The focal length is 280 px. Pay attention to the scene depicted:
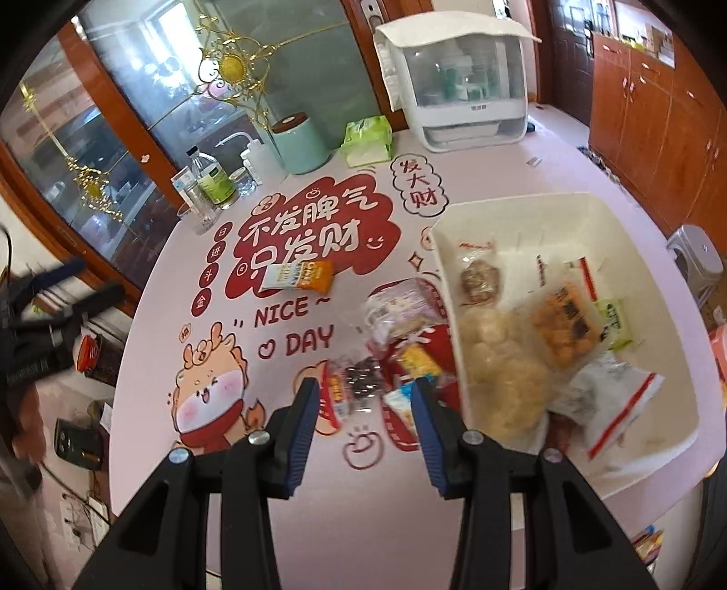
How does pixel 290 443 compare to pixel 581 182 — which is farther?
pixel 581 182

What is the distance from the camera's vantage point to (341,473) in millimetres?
260

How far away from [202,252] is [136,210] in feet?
4.24

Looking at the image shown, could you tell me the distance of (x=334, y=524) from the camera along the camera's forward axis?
0.23 metres

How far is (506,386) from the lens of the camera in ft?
0.70

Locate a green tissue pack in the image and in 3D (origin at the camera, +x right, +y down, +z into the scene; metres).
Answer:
[368,139], at (0.009, -0.350, 0.482)

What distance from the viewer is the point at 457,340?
208 millimetres

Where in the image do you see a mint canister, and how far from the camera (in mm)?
(300,145), 529 mm

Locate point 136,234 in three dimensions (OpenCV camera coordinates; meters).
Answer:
(-1.337, -0.458, 1.173)

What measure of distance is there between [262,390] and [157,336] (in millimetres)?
336

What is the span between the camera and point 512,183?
396 mm

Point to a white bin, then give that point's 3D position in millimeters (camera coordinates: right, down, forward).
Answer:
(523, 204), at (186, -126, 270)

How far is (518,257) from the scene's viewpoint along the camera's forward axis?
1.045 ft

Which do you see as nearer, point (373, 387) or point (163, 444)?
point (373, 387)

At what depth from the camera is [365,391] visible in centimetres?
28.2

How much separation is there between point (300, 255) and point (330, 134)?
16.51 inches

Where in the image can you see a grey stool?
(695,259)

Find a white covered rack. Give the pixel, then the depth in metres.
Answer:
[459, 82], 0.358 metres

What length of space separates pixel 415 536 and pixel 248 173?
0.78m

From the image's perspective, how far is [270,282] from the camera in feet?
1.34

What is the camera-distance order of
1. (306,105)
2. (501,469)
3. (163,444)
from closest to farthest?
1. (501,469)
2. (163,444)
3. (306,105)

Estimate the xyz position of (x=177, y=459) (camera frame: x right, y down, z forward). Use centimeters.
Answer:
(-5.6, 4.4, 6.0)
